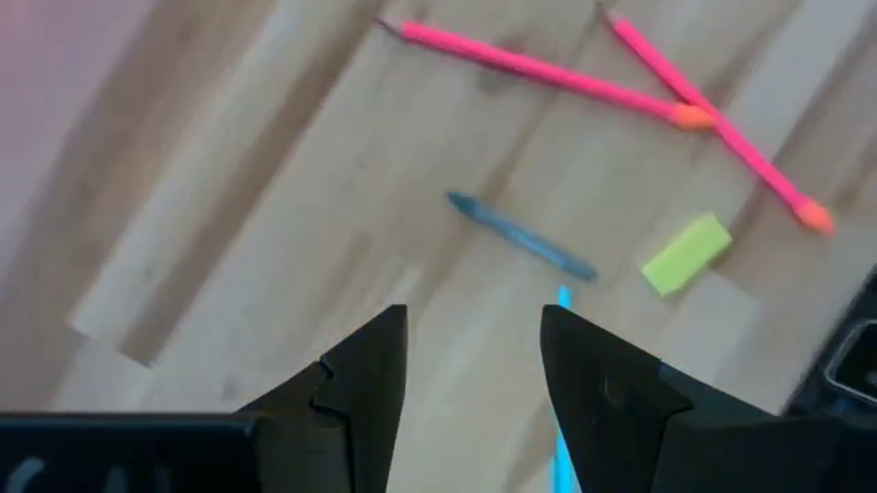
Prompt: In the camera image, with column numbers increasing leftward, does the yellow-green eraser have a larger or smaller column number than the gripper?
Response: Smaller.

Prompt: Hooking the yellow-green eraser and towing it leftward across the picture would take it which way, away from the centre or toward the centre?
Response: Toward the centre.

